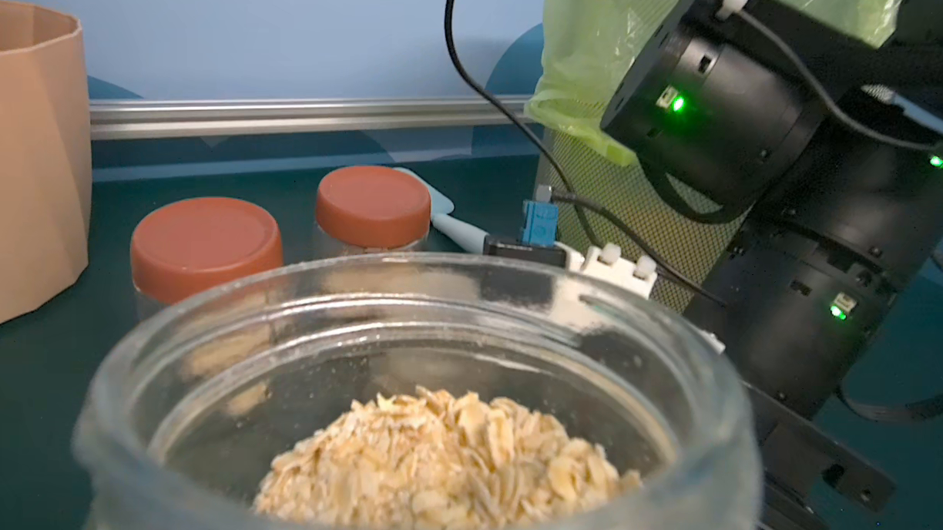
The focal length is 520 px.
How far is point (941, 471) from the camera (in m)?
0.354
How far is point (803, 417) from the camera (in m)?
0.178
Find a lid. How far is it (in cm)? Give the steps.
Location: (373, 210)
Edges: (316, 207), (430, 207)
Size in the image = 430 - 316 = 114 px
Actual size: about 7.1 cm
Depth = focal length * actual size / size in the image = 520 * 7.1 / 114 = 32.4 cm
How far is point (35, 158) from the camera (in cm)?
32.2
